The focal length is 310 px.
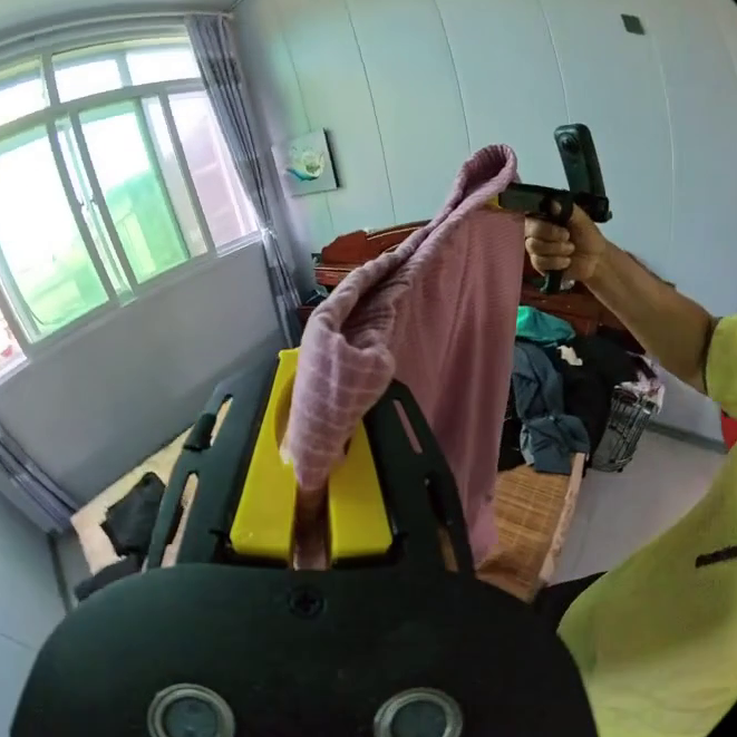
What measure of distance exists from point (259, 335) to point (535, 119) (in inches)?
123.92

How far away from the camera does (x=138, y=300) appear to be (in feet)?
6.90

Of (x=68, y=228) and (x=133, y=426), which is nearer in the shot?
(x=68, y=228)

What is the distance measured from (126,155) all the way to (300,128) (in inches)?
63.63

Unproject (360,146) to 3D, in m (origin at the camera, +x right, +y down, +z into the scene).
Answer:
(0.005, -1.833, 2.226)

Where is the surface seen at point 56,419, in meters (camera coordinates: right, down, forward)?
(-2.400, 0.444, 1.625)

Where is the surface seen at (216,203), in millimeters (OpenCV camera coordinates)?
(-1472, -1672, 2623)

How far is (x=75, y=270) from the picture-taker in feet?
5.46

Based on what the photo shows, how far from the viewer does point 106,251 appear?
1848 mm

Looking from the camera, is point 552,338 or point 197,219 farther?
point 197,219

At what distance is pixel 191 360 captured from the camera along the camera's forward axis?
262.5 centimetres

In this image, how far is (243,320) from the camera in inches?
120.44

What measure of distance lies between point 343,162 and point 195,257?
1625 millimetres

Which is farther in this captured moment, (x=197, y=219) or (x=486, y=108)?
(x=197, y=219)

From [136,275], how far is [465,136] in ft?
9.28

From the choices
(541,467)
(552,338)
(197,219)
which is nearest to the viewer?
(541,467)

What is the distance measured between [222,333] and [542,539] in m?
2.99

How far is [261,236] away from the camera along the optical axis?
3036 mm

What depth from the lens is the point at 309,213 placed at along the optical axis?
2.93 meters

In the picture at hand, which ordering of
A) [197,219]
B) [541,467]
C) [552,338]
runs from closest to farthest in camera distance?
[541,467] → [552,338] → [197,219]

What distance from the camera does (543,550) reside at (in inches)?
38.40

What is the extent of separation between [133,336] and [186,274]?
2.448 feet

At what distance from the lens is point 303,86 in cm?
205.9
